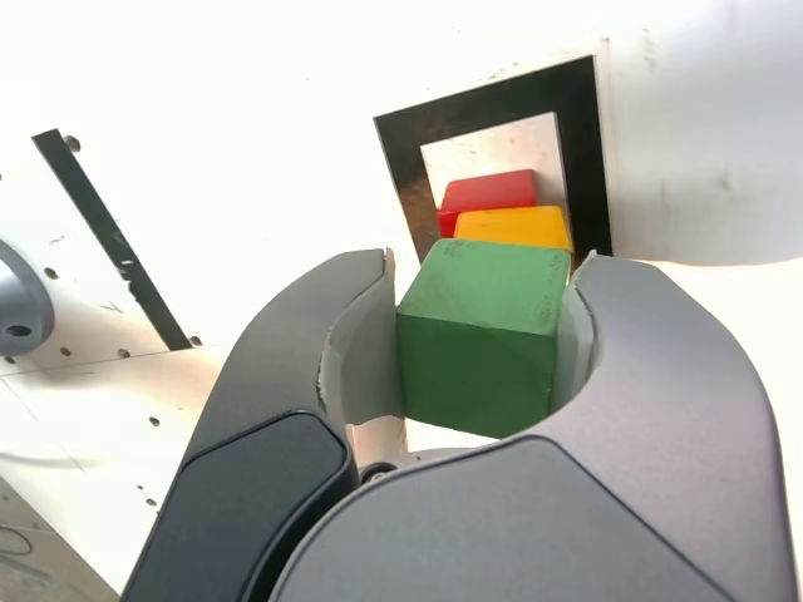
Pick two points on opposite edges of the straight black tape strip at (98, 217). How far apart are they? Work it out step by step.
True span ≈ 14.9 cm
Endpoints: (44, 133), (181, 348)
Span in the image = sqrt((181 - 44)^2 + (348 - 133)^2) = 255 px
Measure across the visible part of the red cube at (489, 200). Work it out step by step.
True span ≈ 4.2 cm
Endpoints: (440, 209), (537, 193)
Span in the image = sqrt((537 - 440)^2 + (209 - 193)^2) = 98 px
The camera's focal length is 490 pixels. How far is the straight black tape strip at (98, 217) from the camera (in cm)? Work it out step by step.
Distance = focal length * true span / span in the image = 490 * 14.9 / 255 = 28.6 cm
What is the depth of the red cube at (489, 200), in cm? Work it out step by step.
Distance = focal length * true span / span in the image = 490 * 4.2 / 98 = 21.0 cm
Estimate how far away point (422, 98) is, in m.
0.22
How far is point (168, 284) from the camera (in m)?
0.31
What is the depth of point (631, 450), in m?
0.06
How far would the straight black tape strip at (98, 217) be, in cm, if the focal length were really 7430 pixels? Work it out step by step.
Distance = focal length * true span / span in the image = 7430 * 14.9 / 255 = 434.1 cm
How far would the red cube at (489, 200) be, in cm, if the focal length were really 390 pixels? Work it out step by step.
Distance = focal length * true span / span in the image = 390 * 4.2 / 98 = 16.7 cm
